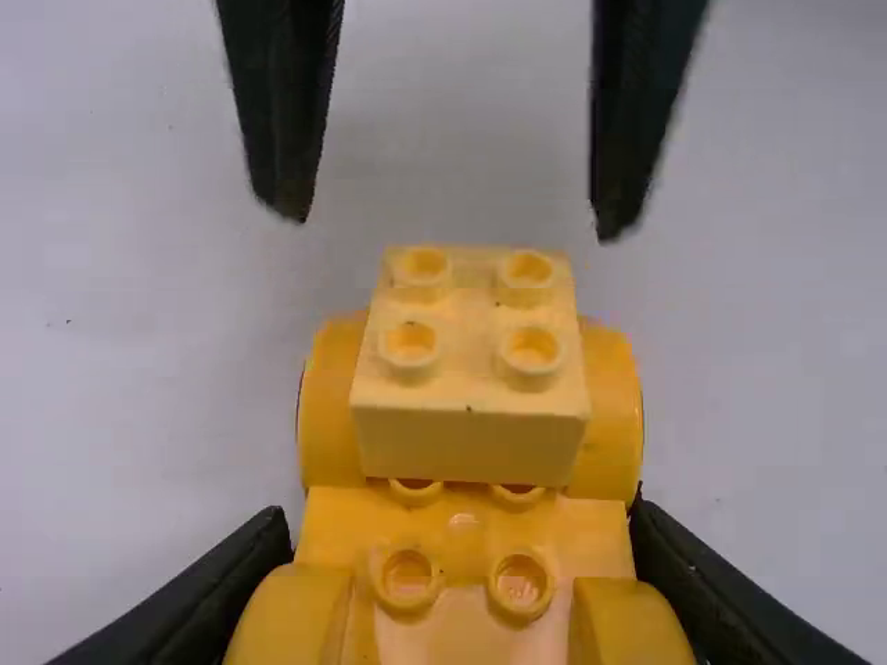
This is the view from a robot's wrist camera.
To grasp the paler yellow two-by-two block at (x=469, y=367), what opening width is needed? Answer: about 3.2 centimetres
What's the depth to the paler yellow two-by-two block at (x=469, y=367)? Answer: about 7.6 centimetres
